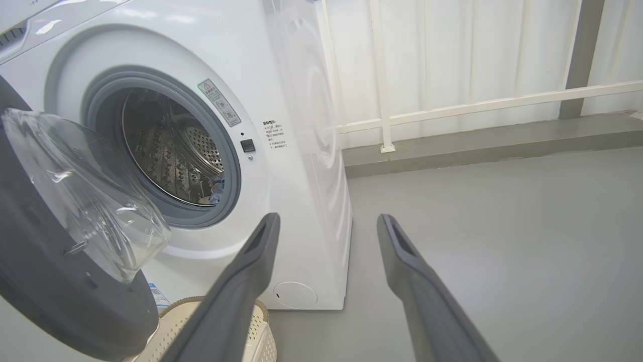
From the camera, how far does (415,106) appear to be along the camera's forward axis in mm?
1268

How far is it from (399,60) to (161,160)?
1119mm

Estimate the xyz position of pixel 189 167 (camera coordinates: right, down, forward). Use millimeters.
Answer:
(-451, -115, 846)

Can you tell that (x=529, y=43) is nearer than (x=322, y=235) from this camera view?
No

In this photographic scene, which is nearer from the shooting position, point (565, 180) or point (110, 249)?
point (110, 249)

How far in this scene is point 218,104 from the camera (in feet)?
1.346

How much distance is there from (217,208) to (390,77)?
110.0 centimetres

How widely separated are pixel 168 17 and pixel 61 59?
9.75 inches

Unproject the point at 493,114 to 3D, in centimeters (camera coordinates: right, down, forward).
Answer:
(90.3, -44.8, 126.8)

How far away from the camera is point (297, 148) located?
408mm

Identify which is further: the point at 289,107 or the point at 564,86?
the point at 564,86

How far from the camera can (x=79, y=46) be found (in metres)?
0.389

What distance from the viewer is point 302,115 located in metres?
0.446

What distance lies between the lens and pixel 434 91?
1218 mm

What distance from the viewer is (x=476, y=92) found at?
3.880ft

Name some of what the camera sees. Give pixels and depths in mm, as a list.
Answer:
- white railing [451,108]: 1190 mm
- machine [281,101]: 373 mm

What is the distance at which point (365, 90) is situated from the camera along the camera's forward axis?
1272mm

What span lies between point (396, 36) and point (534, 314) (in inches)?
46.98
